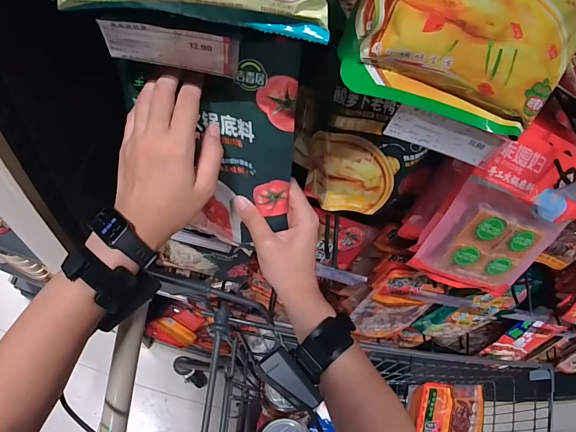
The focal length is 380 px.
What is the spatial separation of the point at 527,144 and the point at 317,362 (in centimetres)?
32.0

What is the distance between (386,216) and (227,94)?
1.329ft

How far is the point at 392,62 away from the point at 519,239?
13.63 inches

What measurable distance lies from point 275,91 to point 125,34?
0.391 ft

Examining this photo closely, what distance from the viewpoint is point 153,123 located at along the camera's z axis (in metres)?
0.27

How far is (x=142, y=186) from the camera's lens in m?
0.27

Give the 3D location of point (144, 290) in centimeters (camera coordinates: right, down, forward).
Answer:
(-12.6, 6.8, 31.7)

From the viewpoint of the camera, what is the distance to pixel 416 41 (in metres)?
0.20

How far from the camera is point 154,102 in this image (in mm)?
265

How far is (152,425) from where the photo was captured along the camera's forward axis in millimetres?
1044

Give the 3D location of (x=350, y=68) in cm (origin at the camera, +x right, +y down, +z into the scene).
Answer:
(4.2, -9.2, 22.5)

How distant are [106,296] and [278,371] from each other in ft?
0.56

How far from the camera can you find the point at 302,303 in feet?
1.17

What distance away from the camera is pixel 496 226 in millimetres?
426

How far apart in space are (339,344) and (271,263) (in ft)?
0.33

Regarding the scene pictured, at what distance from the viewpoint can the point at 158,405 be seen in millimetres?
1089

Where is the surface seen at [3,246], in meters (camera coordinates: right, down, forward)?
(-0.578, 0.067, 0.619)

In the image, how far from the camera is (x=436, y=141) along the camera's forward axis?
0.28m
